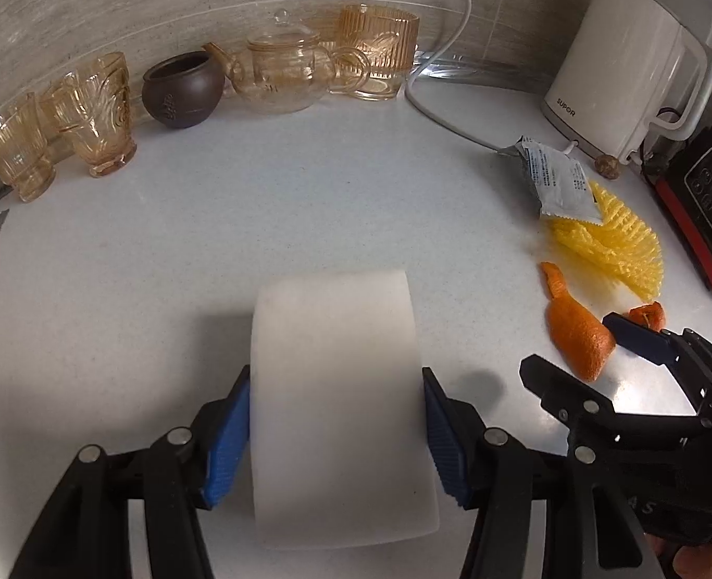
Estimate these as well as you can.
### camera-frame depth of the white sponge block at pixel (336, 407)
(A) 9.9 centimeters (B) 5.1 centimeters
(A) 9.9 centimeters

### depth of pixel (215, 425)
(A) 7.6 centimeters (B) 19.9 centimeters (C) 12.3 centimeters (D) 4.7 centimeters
(A) 7.6 centimeters

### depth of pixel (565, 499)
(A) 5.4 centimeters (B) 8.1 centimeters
(A) 5.4 centimeters

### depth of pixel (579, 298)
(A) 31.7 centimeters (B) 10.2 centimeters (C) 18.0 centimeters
(C) 18.0 centimeters

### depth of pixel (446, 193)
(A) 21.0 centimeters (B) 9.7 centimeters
(A) 21.0 centimeters

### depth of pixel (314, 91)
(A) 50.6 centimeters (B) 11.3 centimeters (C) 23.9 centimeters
(C) 23.9 centimeters

